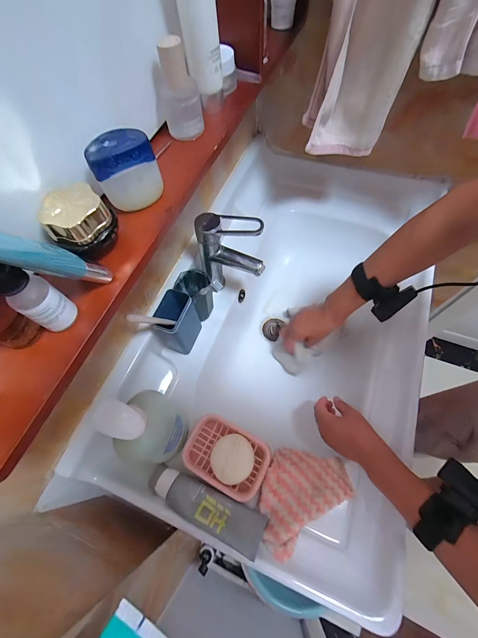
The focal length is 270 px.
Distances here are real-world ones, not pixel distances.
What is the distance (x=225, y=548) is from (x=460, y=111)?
0.820m

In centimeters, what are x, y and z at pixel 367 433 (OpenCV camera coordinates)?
(18.5, 16.4, 39.4)

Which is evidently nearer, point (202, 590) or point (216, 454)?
point (216, 454)

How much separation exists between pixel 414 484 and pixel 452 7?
57.7 cm

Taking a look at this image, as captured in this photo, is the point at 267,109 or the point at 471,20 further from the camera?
the point at 267,109

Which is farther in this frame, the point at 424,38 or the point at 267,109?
the point at 267,109

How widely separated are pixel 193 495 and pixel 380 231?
0.646 m

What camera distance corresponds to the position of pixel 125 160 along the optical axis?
23.8 cm

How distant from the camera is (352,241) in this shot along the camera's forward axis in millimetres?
663

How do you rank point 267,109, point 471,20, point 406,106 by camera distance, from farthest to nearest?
point 267,109, point 406,106, point 471,20

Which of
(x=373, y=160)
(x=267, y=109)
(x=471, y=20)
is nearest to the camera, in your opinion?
(x=471, y=20)

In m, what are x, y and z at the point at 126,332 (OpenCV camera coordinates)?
(-0.179, 0.021, 0.438)

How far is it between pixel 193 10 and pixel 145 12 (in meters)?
0.048

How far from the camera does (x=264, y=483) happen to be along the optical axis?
0.399m

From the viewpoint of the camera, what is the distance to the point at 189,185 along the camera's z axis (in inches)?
11.85

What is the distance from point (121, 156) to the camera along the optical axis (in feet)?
0.768

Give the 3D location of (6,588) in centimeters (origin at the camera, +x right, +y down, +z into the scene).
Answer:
(-20.3, 23.4, 23.9)

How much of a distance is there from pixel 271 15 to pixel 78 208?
19.48 inches

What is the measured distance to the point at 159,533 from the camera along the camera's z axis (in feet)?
1.458

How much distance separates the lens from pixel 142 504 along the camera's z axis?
381 millimetres

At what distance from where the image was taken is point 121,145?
0.234m

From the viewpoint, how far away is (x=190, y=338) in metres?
0.505

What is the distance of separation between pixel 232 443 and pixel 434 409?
543 millimetres
